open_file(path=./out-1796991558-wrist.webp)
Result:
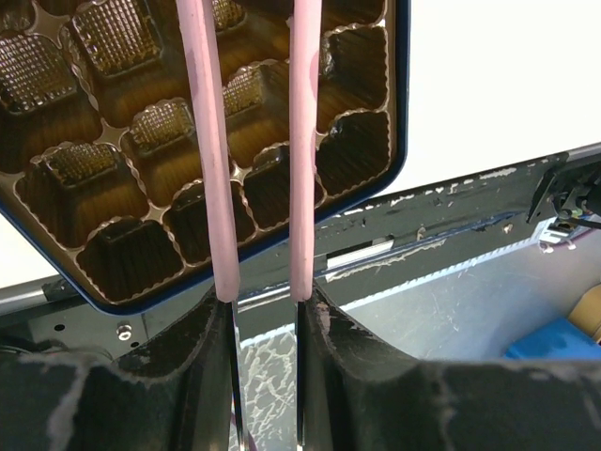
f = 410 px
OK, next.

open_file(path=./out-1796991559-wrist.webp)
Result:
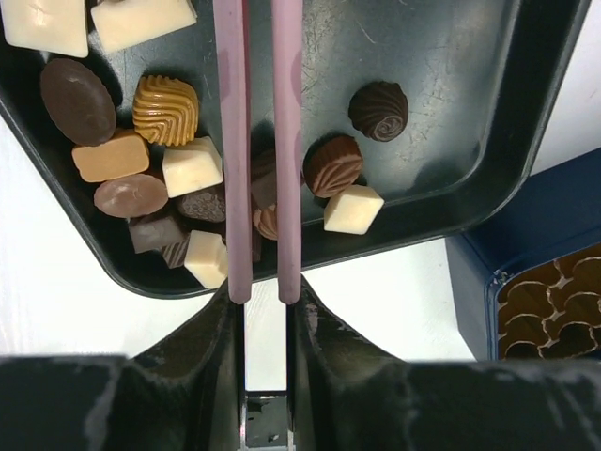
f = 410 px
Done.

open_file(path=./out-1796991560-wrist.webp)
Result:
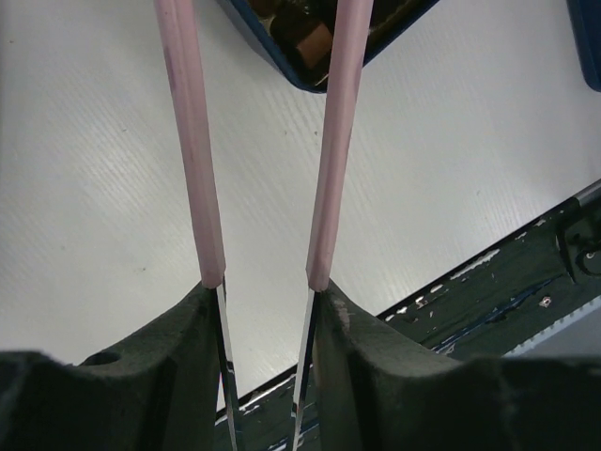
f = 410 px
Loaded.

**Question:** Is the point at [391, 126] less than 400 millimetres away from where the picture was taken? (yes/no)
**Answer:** yes

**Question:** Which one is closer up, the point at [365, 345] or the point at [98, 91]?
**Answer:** the point at [365, 345]

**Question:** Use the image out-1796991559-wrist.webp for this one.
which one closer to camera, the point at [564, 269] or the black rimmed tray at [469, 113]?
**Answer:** the black rimmed tray at [469, 113]

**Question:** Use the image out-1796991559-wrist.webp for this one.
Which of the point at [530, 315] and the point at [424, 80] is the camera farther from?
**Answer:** the point at [530, 315]

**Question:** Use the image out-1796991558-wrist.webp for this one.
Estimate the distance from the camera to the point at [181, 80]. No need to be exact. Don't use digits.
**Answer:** one hundred seventy-nine millimetres

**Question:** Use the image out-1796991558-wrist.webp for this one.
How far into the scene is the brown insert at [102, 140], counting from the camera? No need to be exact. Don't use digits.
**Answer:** one hundred fifty-two millimetres

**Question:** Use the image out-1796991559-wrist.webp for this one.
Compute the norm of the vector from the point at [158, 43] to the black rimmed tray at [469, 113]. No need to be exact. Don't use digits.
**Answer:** one hundred sixty-four millimetres

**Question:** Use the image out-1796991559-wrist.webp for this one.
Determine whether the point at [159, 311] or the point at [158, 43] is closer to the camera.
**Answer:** the point at [158, 43]

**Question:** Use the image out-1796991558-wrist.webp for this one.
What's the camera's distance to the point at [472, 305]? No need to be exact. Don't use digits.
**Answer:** five hundred forty-six millimetres

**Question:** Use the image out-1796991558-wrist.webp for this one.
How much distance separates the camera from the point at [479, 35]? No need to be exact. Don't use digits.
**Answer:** two hundred seventy-nine millimetres

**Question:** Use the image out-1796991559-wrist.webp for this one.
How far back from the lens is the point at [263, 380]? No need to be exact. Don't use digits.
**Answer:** three hundred seventy-four millimetres

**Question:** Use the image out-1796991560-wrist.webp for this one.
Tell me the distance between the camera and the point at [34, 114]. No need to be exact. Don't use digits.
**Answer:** two hundred twenty-one millimetres

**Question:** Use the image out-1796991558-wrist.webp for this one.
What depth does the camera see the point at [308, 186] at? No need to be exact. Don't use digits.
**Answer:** one hundred three millimetres

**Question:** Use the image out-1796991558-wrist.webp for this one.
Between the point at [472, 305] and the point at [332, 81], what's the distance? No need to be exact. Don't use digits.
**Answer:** four hundred nineteen millimetres

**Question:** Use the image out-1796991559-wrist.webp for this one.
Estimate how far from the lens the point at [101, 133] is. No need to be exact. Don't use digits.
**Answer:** one hundred sixty-six millimetres

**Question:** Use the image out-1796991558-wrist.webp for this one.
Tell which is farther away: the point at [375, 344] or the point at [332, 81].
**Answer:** the point at [332, 81]

